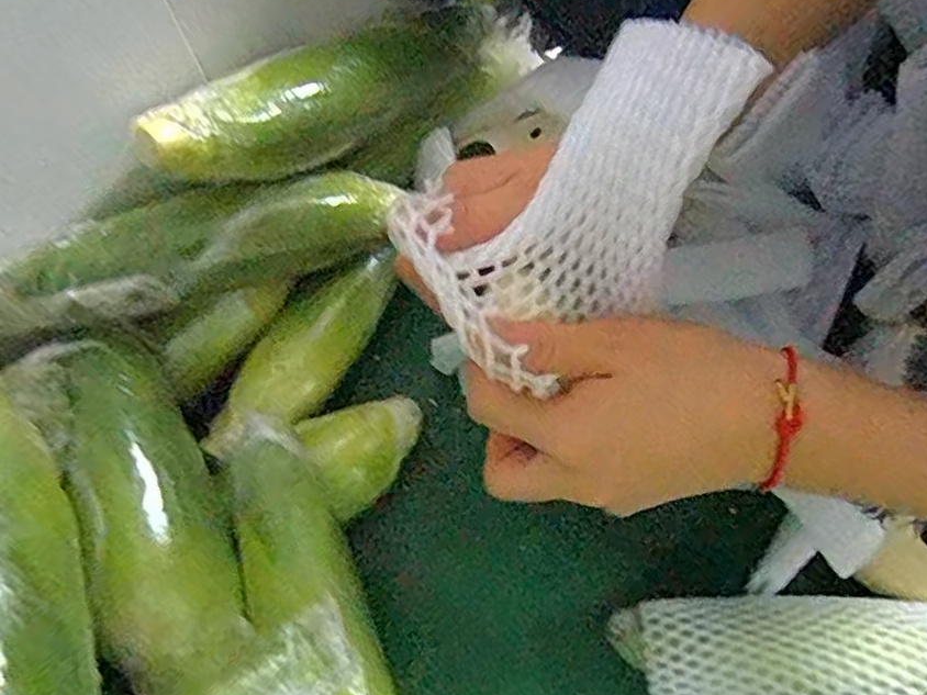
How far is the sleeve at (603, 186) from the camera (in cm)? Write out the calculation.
Endpoints: (458, 343), (770, 63)
Actual size ≈ 14.8 cm
Size in the image = √((770 - 458)² + (343 - 63)²) = 419 px
Focal length ≈ 700 px
Distance from the camera = focal length · actual size / size in the image = 700 · 14.8 / 419 = 24.7 cm
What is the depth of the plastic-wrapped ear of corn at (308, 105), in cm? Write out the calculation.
Endpoints: (141, 149), (484, 35)
Actual size ≈ 20.8 cm
Size in the image = √((484 - 141)² + (149 - 35)²) = 361 px
Distance from the camera = focal length · actual size / size in the image = 700 · 20.8 / 361 = 40.3 cm
